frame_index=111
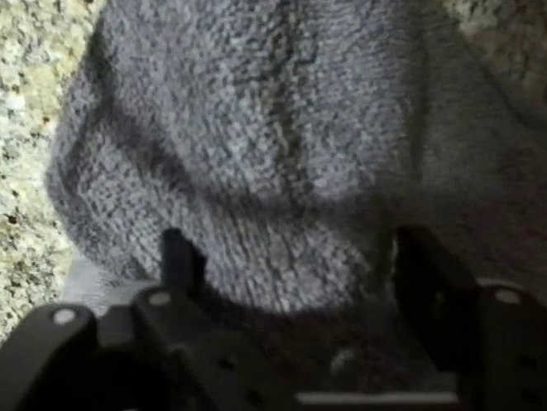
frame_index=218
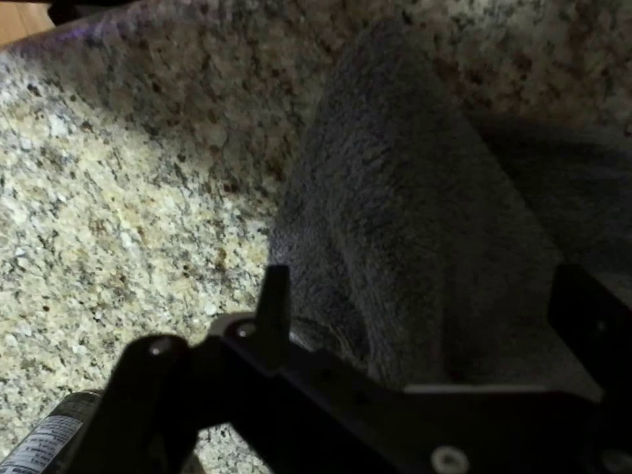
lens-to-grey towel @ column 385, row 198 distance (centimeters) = 19.0
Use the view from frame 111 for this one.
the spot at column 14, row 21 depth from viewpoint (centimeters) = 27.1
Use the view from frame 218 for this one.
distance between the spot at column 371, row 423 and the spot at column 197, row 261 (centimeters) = 27.1
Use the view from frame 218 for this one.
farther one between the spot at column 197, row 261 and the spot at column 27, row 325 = spot at column 27, row 325
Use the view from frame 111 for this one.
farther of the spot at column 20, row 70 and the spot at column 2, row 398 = spot at column 20, row 70
